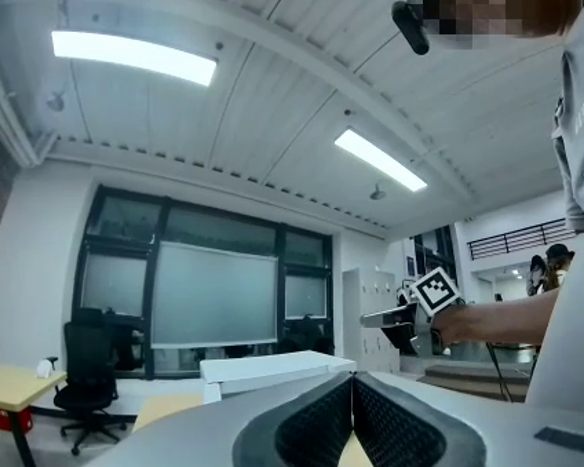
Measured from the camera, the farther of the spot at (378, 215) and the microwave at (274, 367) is the spot at (378, 215).
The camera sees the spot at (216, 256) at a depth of 2.99 meters.
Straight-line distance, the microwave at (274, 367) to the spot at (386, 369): 3.02 meters.
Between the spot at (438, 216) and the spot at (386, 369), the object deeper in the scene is the spot at (438, 216).
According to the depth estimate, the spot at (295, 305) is 3.21 meters from the camera.
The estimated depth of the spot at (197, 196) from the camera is 2.85 meters.
